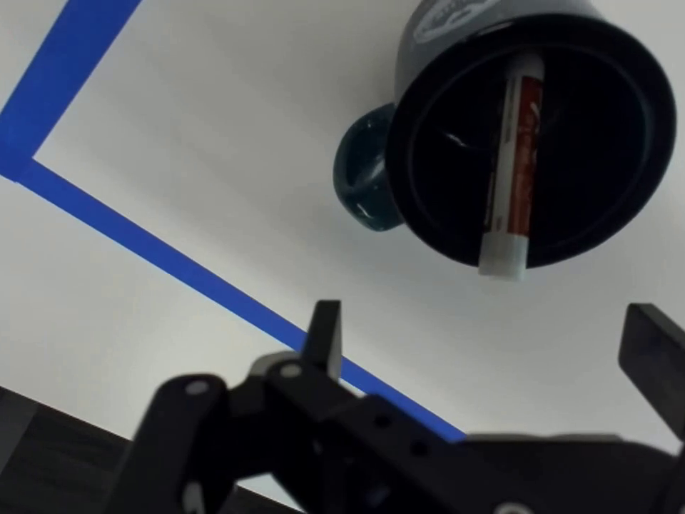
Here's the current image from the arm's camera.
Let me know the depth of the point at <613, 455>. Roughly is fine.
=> 89 millimetres
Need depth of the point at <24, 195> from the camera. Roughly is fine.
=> 337 millimetres
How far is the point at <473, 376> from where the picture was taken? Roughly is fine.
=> 423 millimetres
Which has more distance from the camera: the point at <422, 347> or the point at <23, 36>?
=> the point at <422, 347>
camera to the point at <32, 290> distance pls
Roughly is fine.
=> 396 millimetres
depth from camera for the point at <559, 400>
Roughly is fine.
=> 437 millimetres
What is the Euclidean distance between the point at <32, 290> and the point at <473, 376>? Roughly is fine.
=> 341 millimetres
